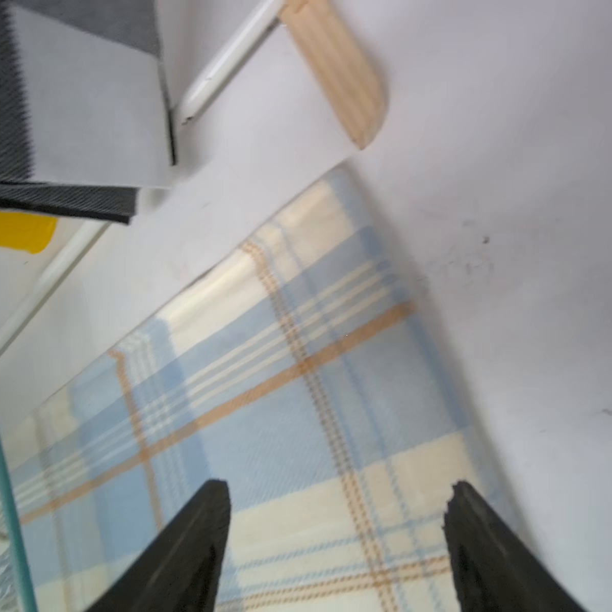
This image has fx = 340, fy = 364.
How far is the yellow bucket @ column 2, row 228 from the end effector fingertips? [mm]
429
